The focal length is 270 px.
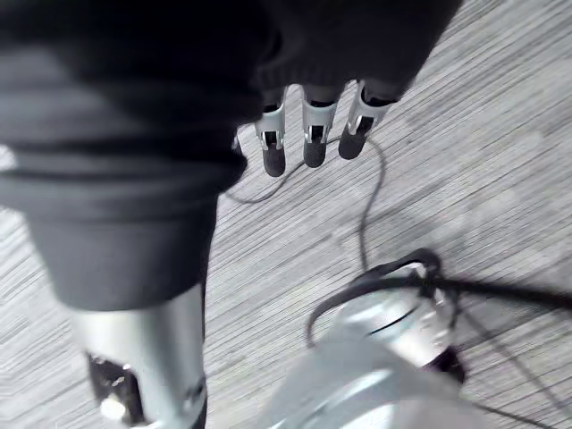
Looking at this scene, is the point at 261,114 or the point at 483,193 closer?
the point at 261,114

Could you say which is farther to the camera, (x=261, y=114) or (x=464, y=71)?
(x=464, y=71)

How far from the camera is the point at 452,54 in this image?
0.521 m

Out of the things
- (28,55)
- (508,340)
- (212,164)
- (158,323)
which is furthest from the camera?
(508,340)

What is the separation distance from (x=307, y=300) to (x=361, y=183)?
27.2 centimetres

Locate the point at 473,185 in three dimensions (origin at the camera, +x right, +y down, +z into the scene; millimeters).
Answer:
(356, -68, 496)

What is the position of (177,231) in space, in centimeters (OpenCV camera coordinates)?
(-2.6, 0.2, 6.8)

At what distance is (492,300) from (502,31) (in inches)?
19.72

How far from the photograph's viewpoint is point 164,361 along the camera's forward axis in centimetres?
10.1

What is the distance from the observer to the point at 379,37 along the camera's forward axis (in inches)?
2.52

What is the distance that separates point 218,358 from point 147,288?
64.6cm

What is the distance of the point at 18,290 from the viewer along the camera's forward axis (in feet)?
2.856

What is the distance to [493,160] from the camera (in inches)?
19.30

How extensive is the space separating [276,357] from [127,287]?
1.955 ft

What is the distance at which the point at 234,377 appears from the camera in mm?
631

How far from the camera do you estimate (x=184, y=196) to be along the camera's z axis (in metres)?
0.060

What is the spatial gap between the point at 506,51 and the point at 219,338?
0.835 meters

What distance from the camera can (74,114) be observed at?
43 millimetres

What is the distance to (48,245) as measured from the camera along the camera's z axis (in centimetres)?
6.1

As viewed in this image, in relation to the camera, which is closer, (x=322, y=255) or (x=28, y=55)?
(x=28, y=55)

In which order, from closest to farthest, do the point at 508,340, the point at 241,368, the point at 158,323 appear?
the point at 158,323 → the point at 508,340 → the point at 241,368

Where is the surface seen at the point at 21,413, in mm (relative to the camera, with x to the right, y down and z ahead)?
(-838, 621, 846)

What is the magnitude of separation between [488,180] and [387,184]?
17.1 cm
